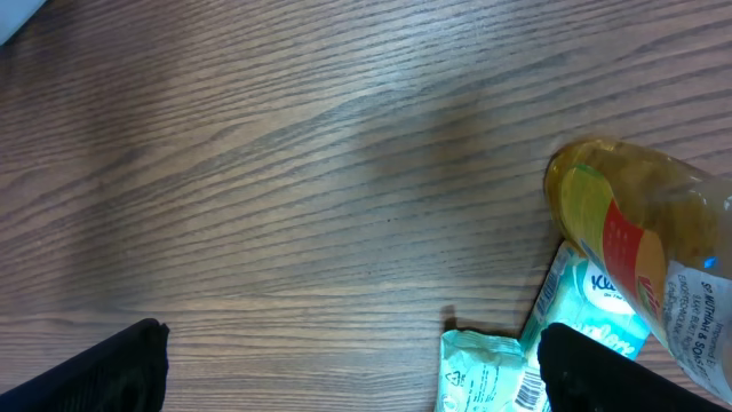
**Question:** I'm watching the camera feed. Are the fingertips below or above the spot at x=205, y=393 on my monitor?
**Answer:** above

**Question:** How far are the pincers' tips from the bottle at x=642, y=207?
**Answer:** 9.6 cm

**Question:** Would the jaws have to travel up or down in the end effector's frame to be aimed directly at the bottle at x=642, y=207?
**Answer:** up

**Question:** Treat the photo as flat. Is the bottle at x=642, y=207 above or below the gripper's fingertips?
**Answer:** above

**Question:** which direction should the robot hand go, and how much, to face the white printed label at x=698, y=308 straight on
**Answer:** 8.1 cm to the right and 1.2 cm up

